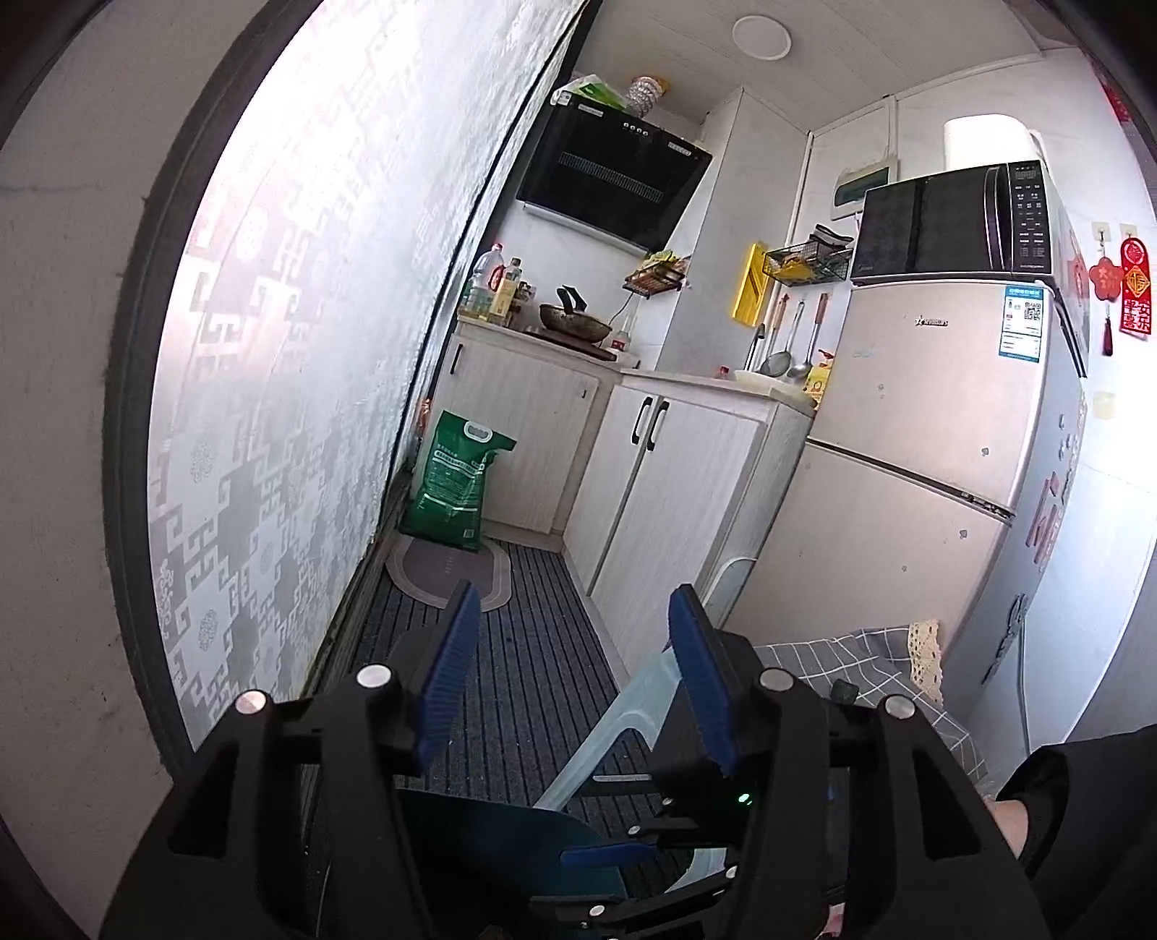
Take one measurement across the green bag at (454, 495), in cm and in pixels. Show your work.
True span ≈ 41.6 cm
Edges: (438, 541), (481, 425)
Span in the image = √((481 - 438)² + (541 - 425)²) = 124 px
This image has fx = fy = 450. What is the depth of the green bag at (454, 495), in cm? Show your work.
Depth = focal length × true span / span in the image = 450 × 41.6 / 124 = 151.0 cm
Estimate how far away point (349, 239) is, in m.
0.287
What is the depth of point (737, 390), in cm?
80.9
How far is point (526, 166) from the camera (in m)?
1.643
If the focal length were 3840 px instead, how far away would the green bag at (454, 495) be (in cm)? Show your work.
Depth = focal length × true span / span in the image = 3840 × 41.6 / 124 = 1288.3 cm
